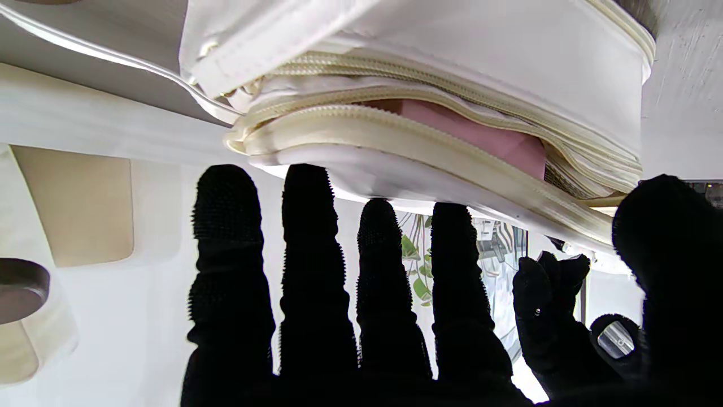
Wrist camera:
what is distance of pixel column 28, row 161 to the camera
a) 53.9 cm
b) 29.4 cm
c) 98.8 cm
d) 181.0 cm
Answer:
b) 29.4 cm
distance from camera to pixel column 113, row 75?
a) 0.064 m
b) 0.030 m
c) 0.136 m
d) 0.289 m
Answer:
d) 0.289 m
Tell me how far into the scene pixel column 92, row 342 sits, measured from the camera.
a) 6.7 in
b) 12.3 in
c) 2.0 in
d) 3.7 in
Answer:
b) 12.3 in
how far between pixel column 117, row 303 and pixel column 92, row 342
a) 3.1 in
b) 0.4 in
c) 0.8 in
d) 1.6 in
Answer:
d) 1.6 in
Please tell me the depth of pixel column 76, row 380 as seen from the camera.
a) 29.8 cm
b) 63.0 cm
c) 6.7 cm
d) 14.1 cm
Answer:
a) 29.8 cm
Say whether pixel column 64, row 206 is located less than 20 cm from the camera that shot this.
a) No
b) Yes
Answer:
a) No
